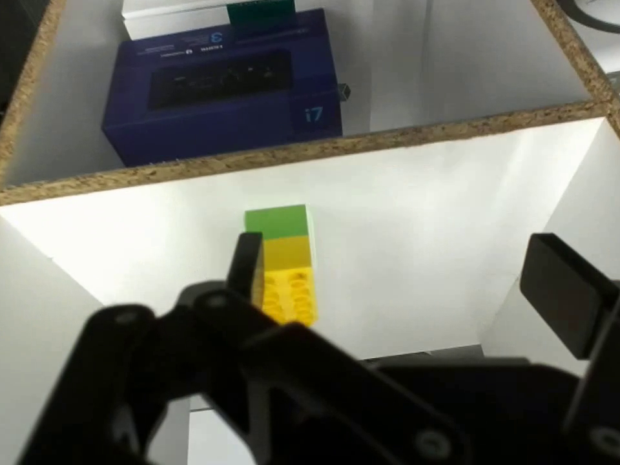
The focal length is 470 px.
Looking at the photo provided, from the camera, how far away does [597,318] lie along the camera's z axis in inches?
4.81

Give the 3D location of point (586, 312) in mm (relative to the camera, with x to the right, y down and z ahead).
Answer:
(73, 21, 125)

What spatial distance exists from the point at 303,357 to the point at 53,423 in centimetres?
4.3

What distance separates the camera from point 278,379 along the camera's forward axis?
0.085m

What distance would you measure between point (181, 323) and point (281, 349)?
3.4cm

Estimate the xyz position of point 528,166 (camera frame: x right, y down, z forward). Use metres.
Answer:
(0.109, -0.033, 0.236)

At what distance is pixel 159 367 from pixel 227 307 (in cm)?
1.9

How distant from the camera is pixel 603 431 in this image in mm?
70

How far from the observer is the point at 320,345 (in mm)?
89

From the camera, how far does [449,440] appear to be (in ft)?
0.225

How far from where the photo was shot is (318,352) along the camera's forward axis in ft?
0.289

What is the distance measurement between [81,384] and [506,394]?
0.253ft

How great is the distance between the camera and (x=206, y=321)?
10.4 centimetres

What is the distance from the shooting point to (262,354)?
0.290 ft
